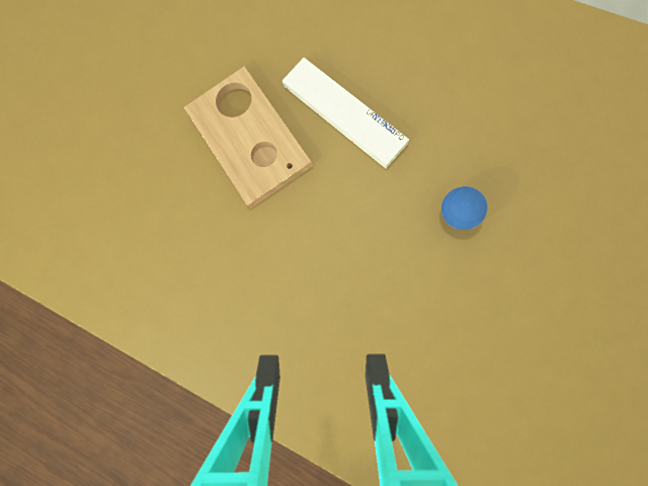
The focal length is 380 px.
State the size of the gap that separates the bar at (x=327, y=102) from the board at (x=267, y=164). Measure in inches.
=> 1 inch
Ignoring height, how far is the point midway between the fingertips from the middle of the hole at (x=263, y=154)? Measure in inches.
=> 8 inches
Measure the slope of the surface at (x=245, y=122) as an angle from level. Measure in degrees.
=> 0 deg
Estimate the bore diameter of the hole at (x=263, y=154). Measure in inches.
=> 1 inch
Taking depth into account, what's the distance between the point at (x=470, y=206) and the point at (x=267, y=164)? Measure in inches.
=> 8 inches
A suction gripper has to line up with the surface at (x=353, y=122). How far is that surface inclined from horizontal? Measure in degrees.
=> 0 deg
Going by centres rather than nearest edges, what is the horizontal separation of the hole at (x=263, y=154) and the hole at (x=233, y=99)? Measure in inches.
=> 3 inches
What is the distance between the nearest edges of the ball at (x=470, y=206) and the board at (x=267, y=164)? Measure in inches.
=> 5 inches
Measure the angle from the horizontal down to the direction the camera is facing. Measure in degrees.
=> 80 deg
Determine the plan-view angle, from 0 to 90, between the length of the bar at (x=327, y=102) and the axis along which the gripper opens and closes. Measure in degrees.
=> 43 deg
